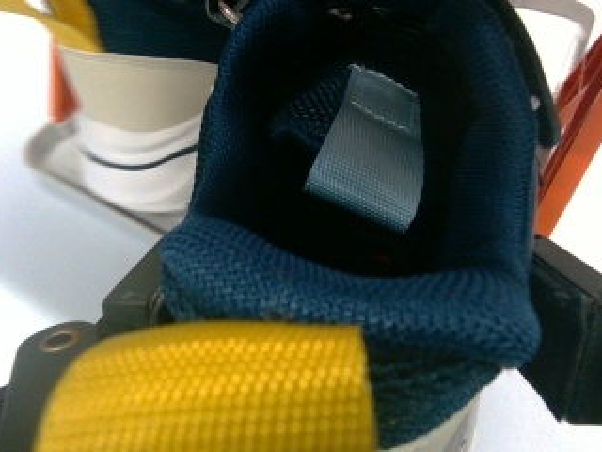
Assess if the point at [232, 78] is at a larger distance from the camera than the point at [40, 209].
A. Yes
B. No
B. No
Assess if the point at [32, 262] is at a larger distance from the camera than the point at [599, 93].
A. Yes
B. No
A. Yes
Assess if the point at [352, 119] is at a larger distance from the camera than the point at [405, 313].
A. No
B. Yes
B. Yes
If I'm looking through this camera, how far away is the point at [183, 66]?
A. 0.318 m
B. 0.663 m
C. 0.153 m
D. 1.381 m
C. 0.153 m
